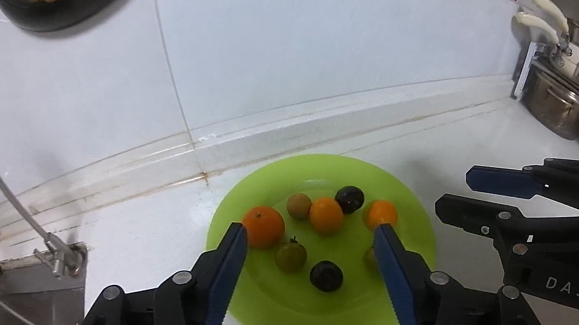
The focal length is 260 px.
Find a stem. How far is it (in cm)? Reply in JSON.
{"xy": [293, 240], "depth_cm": 22.3}
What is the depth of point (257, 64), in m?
0.27
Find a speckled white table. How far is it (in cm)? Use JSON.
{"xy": [461, 146], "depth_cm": 36.3}
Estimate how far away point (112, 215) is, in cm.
26.4
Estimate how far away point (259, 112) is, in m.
0.31
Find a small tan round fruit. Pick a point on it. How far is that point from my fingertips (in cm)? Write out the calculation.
Where the fingertips would meet: pixel (309, 228), depth ≈ 13.1 cm
Small tan round fruit: pixel (299, 206), depth ≈ 25.3 cm
Forward = object depth - fingertip depth = 25.3 - 13.1 = 12.2 cm
Right of the fingertips ≈ -1.0 cm
Down from the fingertips ≈ 0.9 cm
Distance = √(forward² + right² + down²) = √(12.2² + (-1.0)² + 0.9²) = 12.3 cm
